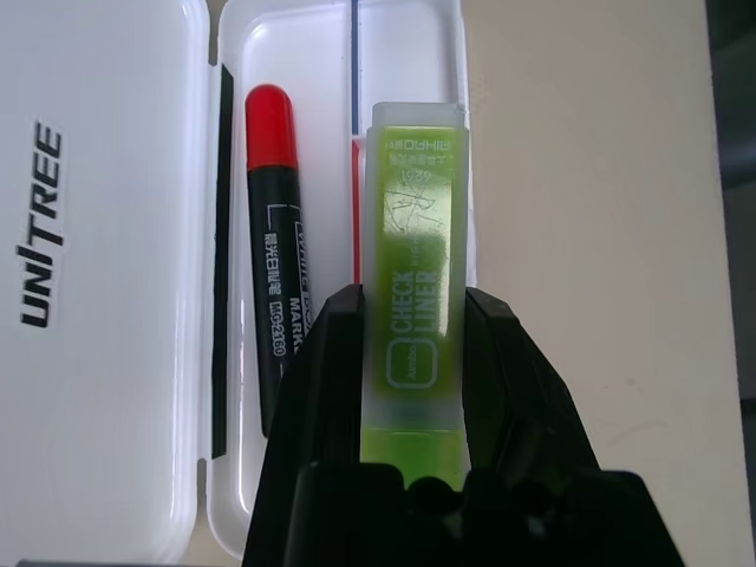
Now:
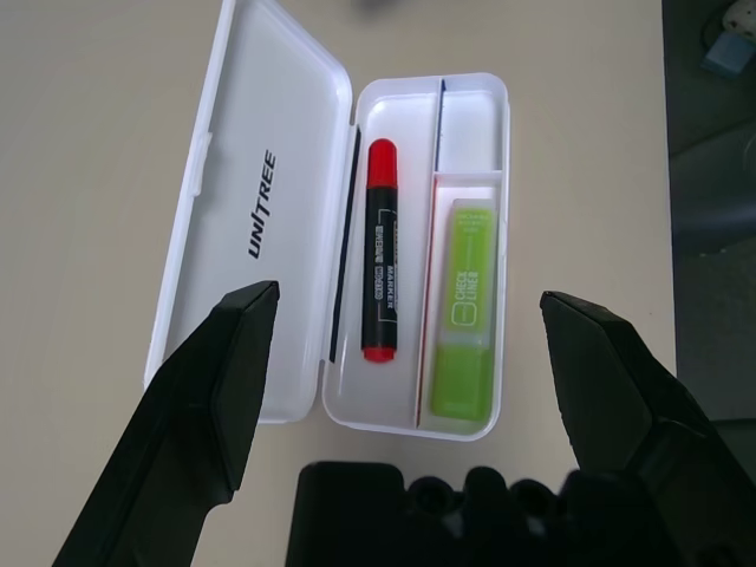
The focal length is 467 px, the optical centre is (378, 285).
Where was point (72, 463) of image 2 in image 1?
out of view
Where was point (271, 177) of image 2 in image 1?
[56, 173]
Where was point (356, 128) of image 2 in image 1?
[220, 69]
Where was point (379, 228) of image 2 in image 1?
[271, 237]
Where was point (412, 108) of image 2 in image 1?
[311, 30]
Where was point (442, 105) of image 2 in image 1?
[357, 22]
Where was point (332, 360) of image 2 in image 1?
[219, 454]
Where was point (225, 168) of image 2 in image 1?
out of view
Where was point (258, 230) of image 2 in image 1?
[39, 277]
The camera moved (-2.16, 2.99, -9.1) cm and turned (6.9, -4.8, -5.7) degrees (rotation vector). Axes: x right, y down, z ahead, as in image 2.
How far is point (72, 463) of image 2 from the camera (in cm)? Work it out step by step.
Match in image 1: out of view, so can't triangulate
Depth by eye ~ 26.7 cm
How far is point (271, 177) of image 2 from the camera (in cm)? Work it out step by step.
Match in image 1: (56, 173)
Lens distortion: small
With the camera's turn undone = (56, 173) rotated by (-6.9, 4.8, 5.7) degrees = (126, 208)
Parallax in x = 126 - 271 = -145 px
Pixels from centre = 126 - 378 = -252 px
Depth = (focal length * move right - pixels from centre * move ahead) / parallax = (467 * (-2.16) - (-252) * (-9.1)) / (-145) = (-1008.72 - 2293.2) / (-145) = -3301.92 / (-145) = 22.8 cm
